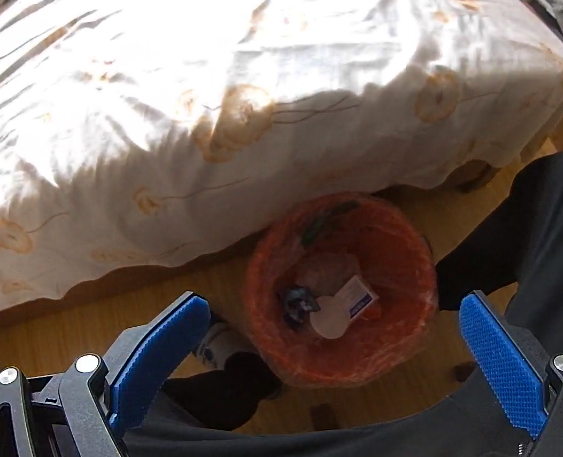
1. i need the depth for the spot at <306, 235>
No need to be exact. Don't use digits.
Twenty-one inches
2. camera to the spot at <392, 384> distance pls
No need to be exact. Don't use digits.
Twenty-eight inches
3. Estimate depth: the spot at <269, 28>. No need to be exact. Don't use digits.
Fourteen inches
